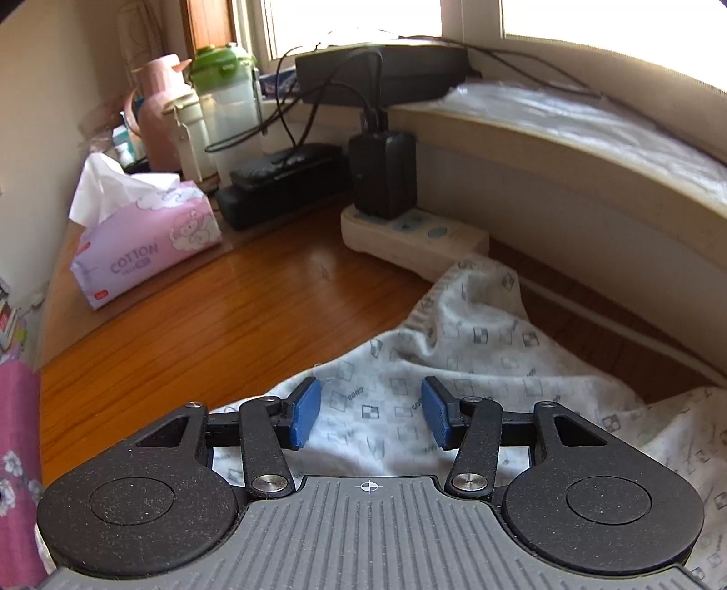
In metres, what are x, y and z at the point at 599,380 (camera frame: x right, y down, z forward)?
(0.122, 0.039, 0.152)

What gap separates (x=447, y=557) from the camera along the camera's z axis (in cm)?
4.1

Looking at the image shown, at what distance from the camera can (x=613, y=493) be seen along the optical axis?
4.8cm

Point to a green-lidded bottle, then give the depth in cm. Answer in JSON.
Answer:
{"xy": [227, 100], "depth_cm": 36.3}

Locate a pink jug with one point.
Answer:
(159, 109)

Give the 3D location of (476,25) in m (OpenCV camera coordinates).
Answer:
(0.112, -0.304, 0.259)

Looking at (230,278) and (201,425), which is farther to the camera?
(230,278)

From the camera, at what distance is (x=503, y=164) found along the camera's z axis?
20.2 centimetres

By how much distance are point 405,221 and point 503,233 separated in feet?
0.270

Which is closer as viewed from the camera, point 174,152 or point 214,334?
point 214,334

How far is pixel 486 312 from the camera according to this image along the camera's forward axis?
0.188 m

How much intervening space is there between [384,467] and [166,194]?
0.316m

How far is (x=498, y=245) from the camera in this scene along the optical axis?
0.274m

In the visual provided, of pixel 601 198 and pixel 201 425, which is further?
pixel 601 198

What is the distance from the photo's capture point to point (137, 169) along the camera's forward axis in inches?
24.60

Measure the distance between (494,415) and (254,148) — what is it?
0.457 metres

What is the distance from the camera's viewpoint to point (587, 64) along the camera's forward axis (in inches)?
7.90

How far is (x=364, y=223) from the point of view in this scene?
0.889 ft

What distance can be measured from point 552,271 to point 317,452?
0.225 m
